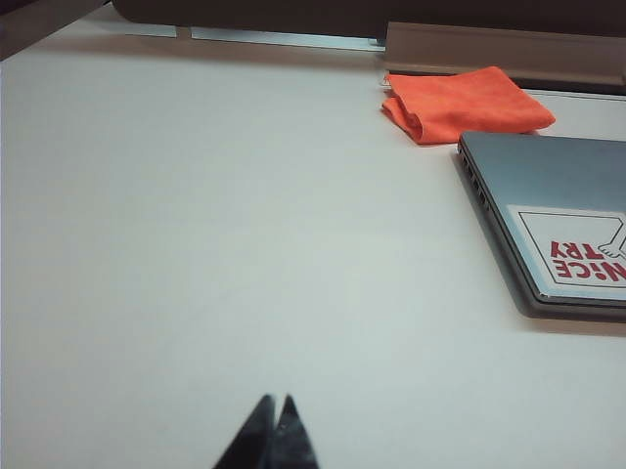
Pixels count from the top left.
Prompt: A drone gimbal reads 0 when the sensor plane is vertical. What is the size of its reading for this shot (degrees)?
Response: 38

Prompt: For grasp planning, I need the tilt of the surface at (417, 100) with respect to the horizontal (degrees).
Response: 4

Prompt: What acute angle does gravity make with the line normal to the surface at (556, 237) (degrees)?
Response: 1

